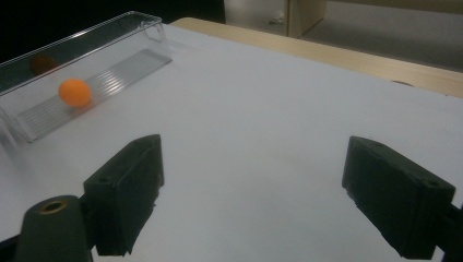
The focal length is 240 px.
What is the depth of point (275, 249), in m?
0.185
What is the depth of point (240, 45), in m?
0.450
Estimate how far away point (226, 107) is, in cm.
32.1
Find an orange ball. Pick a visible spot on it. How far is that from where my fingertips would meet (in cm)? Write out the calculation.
Where the fingertips would meet: at (249, 144), depth ≈ 11.2 cm
Orange ball: at (74, 92), depth ≈ 33.3 cm
Forward = object depth − fingertip depth = 33.3 − 11.2 = 22.1 cm
Right of the fingertips ≈ -22.9 cm
Down from the fingertips ≈ -6.1 cm
Straight-line distance = √(forward² + right² + down²) = √(22.1² + (-22.9)² + (-6.1)²) = 32.4 cm
